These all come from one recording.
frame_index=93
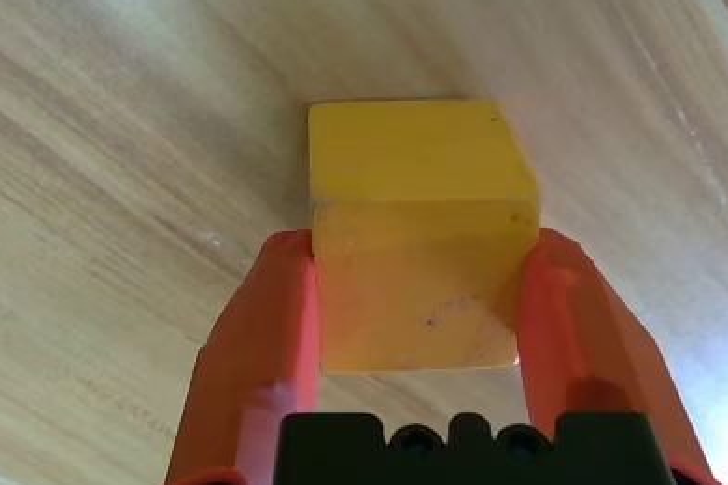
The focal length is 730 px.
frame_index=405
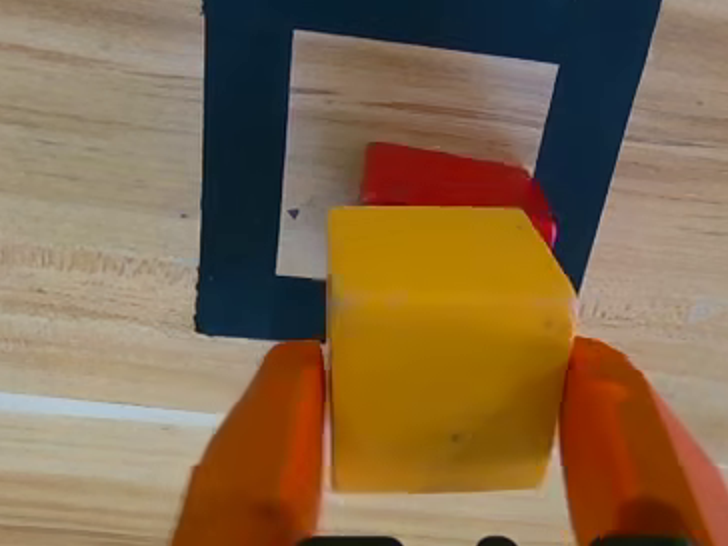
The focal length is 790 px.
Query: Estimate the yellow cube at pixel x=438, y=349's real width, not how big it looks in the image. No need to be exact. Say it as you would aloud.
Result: four centimetres
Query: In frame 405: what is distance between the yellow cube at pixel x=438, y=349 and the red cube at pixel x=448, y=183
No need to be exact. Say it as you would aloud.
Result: seven centimetres
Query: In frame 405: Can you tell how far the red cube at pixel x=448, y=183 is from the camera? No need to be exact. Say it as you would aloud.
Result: eighteen centimetres
